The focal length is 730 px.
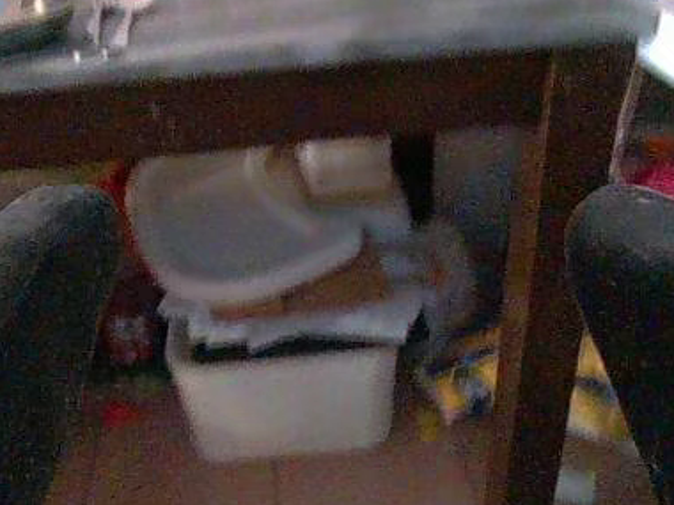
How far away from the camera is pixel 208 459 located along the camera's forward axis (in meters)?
1.046

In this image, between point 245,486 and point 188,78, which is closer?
point 188,78

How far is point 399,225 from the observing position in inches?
41.98

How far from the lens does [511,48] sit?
0.502 meters

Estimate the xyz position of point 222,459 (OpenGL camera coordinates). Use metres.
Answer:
(-0.166, -0.296, -1.043)

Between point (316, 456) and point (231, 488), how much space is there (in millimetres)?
127

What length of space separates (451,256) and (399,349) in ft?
0.511

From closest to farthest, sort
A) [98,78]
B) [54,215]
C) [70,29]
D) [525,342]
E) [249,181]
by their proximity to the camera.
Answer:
[54,215] < [98,78] < [70,29] < [525,342] < [249,181]

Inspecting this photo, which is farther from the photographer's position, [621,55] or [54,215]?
[621,55]

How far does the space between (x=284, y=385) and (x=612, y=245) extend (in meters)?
0.863

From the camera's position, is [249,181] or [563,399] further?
[249,181]

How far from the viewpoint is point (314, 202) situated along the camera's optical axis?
1080 mm

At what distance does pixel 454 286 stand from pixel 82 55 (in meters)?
0.684

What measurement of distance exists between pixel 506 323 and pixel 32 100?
0.495 meters

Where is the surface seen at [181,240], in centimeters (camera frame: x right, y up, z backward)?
(-22.6, 1.8, -102.3)

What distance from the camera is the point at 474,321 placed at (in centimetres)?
112.2

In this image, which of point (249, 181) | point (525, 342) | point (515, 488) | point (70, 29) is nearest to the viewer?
point (70, 29)

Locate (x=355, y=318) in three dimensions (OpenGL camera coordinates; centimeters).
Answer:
(2.2, -8.4, -93.4)

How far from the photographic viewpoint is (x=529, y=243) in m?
0.627

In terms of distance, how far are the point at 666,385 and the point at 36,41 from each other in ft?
1.723

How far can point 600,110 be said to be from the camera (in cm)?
54.0

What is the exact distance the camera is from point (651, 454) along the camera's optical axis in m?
0.085

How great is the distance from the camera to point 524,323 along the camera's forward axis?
0.680m
